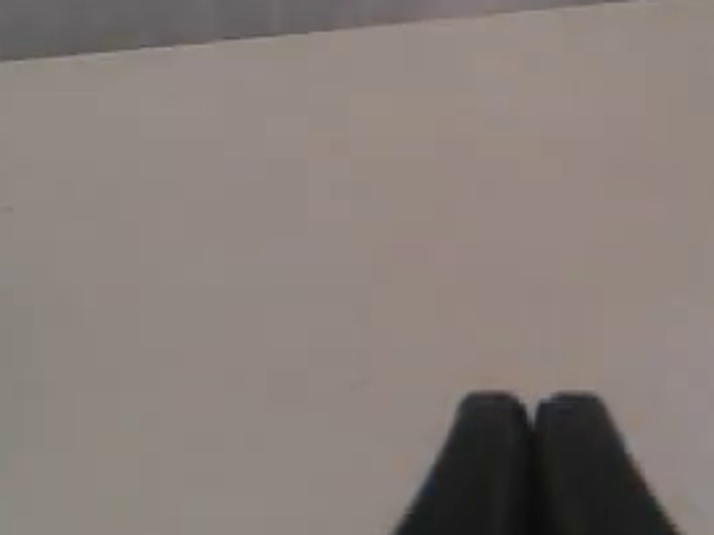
Query: If I'm looking through this camera, how far away is point 230,307? No need to be exact.
Result: approximately 48 centimeters
Query: Depth estimate for point 214,494, please. No need to be exact.
Result: approximately 40 centimeters
Query: which is deeper point 480,296 or point 296,38
Result: point 296,38
Query: what is distance of point 338,328 to the camera
No need to be exact.
Result: approximately 47 centimeters
Query: For this image, determine the depth of point 241,138. No need to be exact.
Result: approximately 60 centimeters
Query: Estimate, in the real 3D scene, the distance from point 480,296 to point 214,494. No need to be exact.
Result: approximately 13 centimeters
